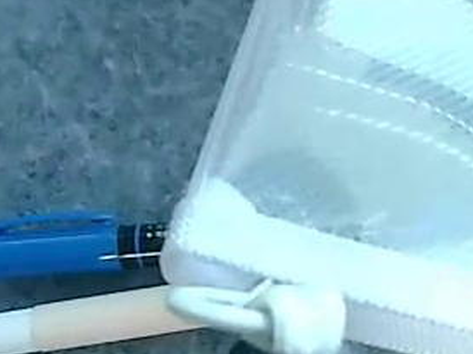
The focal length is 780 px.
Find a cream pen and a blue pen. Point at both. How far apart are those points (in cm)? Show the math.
Cream pen: at (85, 328), depth ~ 19.4 cm
Blue pen: at (57, 244), depth ~ 19.4 cm
Difference in the image plane ~ 2.2 cm
Depth difference = 19.4 - 19.4 = 0.0 cm
Total distance = sqrt(difference in the image plane**2 + depth difference**2) = sqrt(2.2**2 + 0.0**2) = 2.2 cm
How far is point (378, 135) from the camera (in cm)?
18.8
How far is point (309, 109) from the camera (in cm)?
18.9
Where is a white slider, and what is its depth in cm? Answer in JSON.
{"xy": [304, 322], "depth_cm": 11.5}
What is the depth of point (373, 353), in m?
0.20
